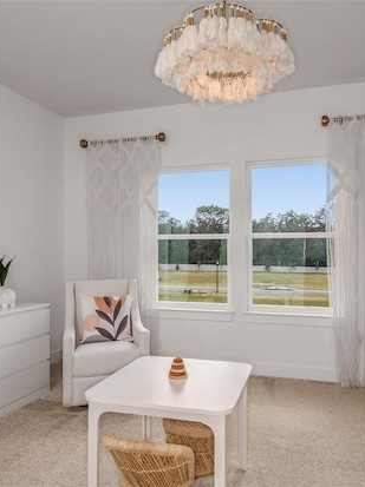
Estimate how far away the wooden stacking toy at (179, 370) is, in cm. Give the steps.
Opposite edges: (178, 356), (178, 380)
Actual span ≈ 12.2 cm
Span in pixels = 380 − 356 = 24 px
Focal length ≈ 390 px
Depth = focal length × actual span / span in pixels = 390 × 12.2 / 24 = 198.2 cm
